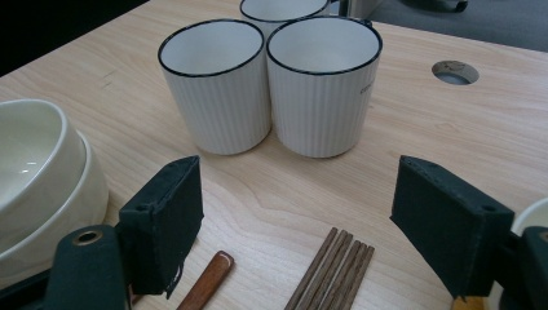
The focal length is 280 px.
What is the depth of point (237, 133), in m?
0.247
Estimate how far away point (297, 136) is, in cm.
24.3
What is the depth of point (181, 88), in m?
0.212
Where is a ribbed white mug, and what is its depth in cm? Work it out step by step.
Position in the image: (212, 56)
Opposite edges: (202, 22), (247, 149)
Apparent span = sqrt((247 - 202)**2 + (149 - 22)**2) = 135 px
Real span ~ 12.2 cm
Distance from the camera = focal length * real span / apparent span = 280 * 12.2 / 135 = 25.3 cm
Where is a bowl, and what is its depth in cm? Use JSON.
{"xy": [43, 150], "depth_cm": 22.1}
